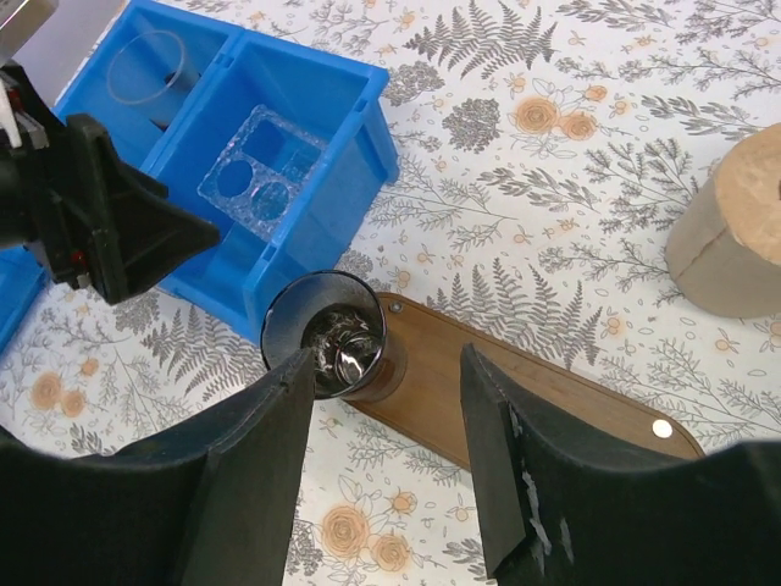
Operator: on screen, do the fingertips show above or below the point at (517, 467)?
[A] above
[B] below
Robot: [A] above
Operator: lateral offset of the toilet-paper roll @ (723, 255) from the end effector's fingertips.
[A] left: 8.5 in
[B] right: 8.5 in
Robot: [B] right: 8.5 in
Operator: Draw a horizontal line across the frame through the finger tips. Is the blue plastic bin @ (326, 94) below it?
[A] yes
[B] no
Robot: [B] no
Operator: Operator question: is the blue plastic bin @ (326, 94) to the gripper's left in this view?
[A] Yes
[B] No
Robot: [A] Yes
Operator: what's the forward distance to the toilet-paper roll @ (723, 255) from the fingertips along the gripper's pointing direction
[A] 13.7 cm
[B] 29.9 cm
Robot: [A] 13.7 cm
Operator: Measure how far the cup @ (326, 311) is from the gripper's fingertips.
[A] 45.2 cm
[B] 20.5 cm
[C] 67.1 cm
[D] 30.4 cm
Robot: [B] 20.5 cm
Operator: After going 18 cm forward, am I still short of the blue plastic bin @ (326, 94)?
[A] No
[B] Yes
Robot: [B] Yes
